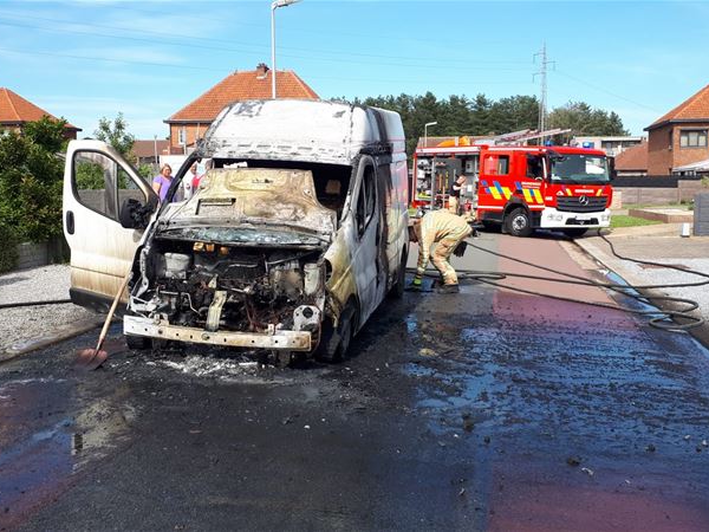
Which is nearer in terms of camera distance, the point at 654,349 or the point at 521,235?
the point at 654,349

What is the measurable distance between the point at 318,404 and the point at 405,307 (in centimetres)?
465

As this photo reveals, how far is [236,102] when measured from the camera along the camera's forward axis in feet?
28.1

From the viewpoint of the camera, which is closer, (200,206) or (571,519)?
(571,519)

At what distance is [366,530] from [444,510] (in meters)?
0.49

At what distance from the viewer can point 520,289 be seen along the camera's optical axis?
40.1 feet

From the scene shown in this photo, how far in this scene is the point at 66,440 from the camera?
201 inches

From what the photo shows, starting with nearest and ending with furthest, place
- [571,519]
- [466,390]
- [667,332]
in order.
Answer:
[571,519]
[466,390]
[667,332]

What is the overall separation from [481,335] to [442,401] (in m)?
2.73

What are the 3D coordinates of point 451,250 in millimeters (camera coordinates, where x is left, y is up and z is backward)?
(-1500, 246, -12050)

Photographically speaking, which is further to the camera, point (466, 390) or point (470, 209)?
point (470, 209)

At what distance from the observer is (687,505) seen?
14.2ft

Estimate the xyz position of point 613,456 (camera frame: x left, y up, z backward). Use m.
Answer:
(-1.67, -1.23, -5.04)

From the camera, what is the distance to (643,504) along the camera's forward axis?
4312 millimetres

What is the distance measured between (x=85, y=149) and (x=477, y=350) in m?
4.59

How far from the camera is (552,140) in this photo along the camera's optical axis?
32.6 metres

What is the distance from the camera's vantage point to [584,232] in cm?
2312

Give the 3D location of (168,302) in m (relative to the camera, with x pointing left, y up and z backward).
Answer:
(1.62, -0.31, -6.77)

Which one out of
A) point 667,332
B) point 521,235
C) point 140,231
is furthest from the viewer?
point 521,235

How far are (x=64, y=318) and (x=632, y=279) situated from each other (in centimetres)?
928

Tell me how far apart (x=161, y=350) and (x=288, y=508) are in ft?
11.7

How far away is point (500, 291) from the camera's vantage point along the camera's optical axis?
1216 centimetres

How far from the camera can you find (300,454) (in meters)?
4.91
